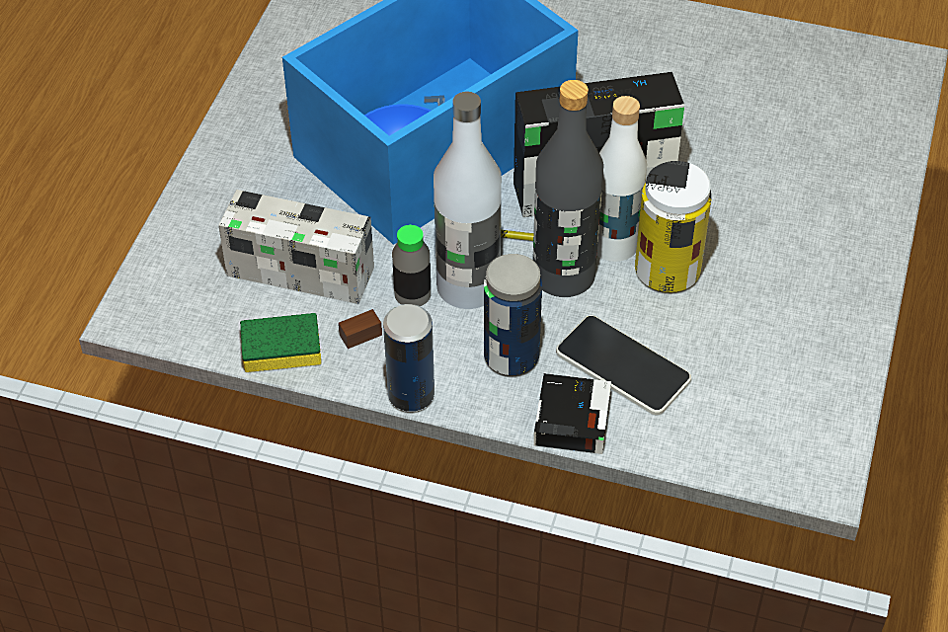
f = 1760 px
[request] When you look at this photo, can you tell me which of the two, the point at column 419, row 472 or the bottle at pixel column 411, row 267, is positioned farther away from the camera that took it?
[reply] the point at column 419, row 472
[request] Find the distance between the sponge at pixel column 280, row 342 and the camera.
[reply] 2.02 m
[request] What depth does the camera see the box at pixel column 572, row 414 at?
[reply] 1.95 m
[request] How far back from the lens is the point at column 518, row 473?
[reply] 2.85 m
[request] how far apart the sponge at pixel column 280, row 342 and the block at pixel column 359, row 329
[reply] 0.09 m
[request] Seen from the camera, which is farther off, the block at pixel column 359, row 329 or the point at column 23, row 126?
[reply] the point at column 23, row 126
[request] depth of the point at column 255, row 398
[reply] 2.95 m
[request] Which one is farther, camera-wise: the point at column 583, row 265 or the point at column 931, row 410?
[reply] the point at column 931, row 410
